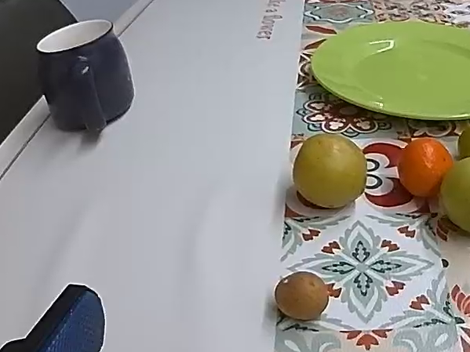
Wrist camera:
1. Which side of the small brown round fruit at pixel [300, 297] would I tap, right or left as seen in the image, to move it farther from the dark blue mug?
left
2. Would it be wrong to say the dark blue mug is in the right half of the picture?
yes
3. If a list named the small brown round fruit at pixel [300, 297] as the compact one and the dark blue mug as the bulky one, would the list contain an error?
no
4. Standing equally far from each, which of the dark blue mug or the small brown round fruit at pixel [300, 297] would call for the longer focal length to fill the shot?
the small brown round fruit
5. If someone wrongly assumed the small brown round fruit at pixel [300, 297] and the dark blue mug were equally far from the camera, would they underestimate or overestimate how big the dark blue mug is compared with the small brown round fruit at pixel [300, 297]?
underestimate
6. If the camera's view of one object were obstructed by the other after lining them up, which would be doing the obstructing, the small brown round fruit at pixel [300, 297] or the dark blue mug?
the small brown round fruit
